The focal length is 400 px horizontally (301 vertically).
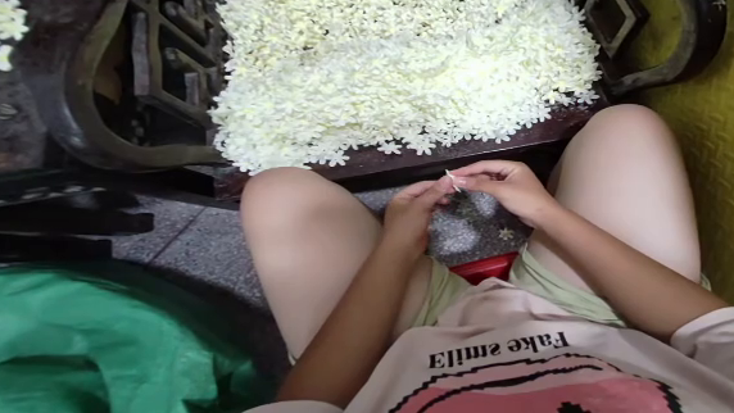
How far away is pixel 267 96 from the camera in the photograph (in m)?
0.534

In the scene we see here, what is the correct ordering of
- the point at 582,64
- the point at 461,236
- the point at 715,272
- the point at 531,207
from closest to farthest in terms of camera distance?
the point at 531,207 < the point at 715,272 < the point at 582,64 < the point at 461,236

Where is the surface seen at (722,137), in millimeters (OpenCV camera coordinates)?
(374, -91, 346)

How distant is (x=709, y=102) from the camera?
351 millimetres

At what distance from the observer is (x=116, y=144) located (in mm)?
458

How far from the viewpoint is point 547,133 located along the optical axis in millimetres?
536

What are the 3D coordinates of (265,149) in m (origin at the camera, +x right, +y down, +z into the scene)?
(-0.129, -0.103, 0.580)

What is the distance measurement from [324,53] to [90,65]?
28.2cm

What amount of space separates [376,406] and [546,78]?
52.3 centimetres

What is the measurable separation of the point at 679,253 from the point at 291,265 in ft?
1.267

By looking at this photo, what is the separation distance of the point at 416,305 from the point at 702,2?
18.37 inches

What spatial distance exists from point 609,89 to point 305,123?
1.437ft

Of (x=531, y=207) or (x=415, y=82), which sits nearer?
(x=531, y=207)

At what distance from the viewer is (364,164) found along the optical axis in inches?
22.90

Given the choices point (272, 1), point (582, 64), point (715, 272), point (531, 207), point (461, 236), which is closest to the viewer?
point (531, 207)

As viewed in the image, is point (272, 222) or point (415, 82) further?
point (415, 82)

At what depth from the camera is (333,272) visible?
43.2 centimetres

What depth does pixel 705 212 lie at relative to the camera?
425 mm

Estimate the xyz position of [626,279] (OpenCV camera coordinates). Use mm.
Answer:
(225, 88, 328)

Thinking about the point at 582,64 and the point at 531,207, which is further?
the point at 582,64

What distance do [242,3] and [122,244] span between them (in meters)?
0.748

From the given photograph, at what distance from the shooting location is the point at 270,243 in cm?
45.1

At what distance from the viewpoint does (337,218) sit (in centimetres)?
44.9
